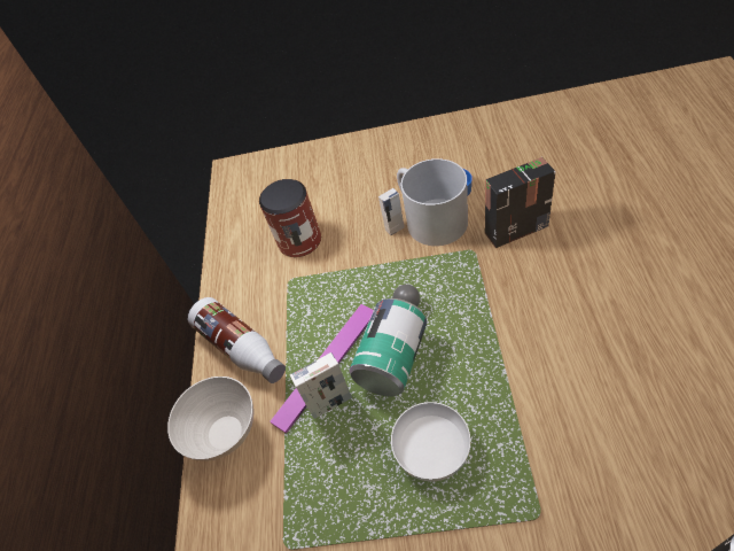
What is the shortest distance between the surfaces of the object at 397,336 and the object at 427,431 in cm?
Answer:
2.3
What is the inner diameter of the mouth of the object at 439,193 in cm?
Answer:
9.4
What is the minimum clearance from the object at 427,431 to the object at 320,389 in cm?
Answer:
7.7
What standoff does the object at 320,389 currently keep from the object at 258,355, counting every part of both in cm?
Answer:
5.6
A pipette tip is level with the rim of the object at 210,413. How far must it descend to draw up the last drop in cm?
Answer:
5.3
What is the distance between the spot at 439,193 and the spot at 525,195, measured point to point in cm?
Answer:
16.7
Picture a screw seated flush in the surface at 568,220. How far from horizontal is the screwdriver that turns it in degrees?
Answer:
90
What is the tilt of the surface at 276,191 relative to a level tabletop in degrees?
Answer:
0
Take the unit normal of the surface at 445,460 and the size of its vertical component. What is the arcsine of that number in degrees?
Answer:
90
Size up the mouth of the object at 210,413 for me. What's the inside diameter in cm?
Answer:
10.7
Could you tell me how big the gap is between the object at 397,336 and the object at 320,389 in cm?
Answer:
1.0
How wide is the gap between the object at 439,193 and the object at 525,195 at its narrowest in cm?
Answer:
3.0
